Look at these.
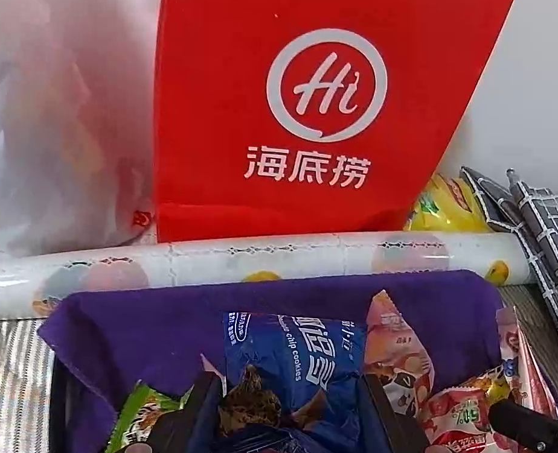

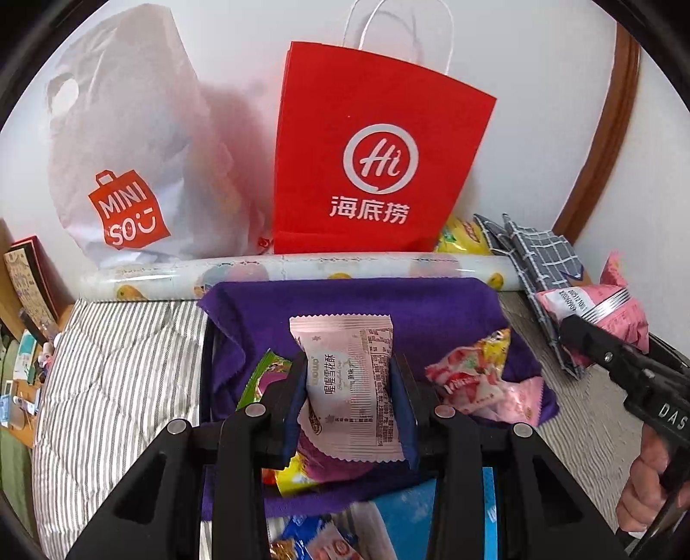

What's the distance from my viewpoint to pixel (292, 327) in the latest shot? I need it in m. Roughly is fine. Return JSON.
{"answer_m": 0.13}
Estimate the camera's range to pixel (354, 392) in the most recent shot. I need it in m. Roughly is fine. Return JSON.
{"answer_m": 0.10}
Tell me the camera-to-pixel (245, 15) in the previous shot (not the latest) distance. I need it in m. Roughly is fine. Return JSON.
{"answer_m": 0.20}
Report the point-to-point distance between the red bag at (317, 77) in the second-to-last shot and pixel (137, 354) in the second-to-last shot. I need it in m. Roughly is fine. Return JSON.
{"answer_m": 0.22}
